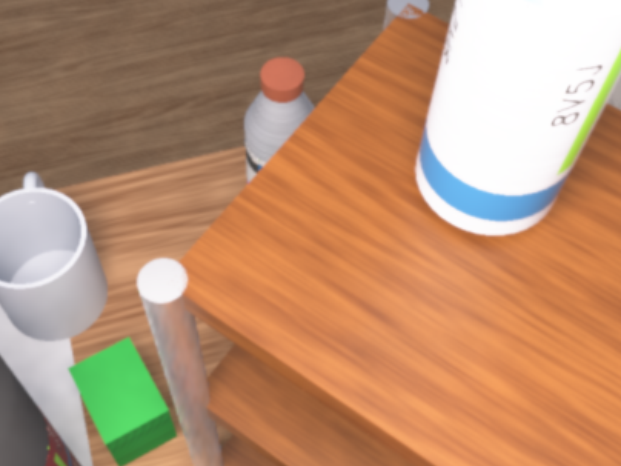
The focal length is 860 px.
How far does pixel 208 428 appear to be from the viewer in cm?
51.1

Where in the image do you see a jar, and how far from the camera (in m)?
[546,22], 0.264 m

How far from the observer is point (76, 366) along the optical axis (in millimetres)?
596

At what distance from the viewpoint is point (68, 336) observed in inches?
26.32

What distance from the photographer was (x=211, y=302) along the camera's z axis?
355 millimetres

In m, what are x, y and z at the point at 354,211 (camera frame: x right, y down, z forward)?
(0.019, -0.009, 0.380)

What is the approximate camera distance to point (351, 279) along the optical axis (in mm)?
363

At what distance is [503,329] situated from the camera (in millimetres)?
354

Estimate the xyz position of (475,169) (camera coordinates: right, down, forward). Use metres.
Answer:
(0.064, -0.024, 0.335)

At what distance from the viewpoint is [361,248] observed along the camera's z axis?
371mm

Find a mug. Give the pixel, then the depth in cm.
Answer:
(34, 252), 69.9 cm

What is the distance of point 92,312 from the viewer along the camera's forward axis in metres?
0.669
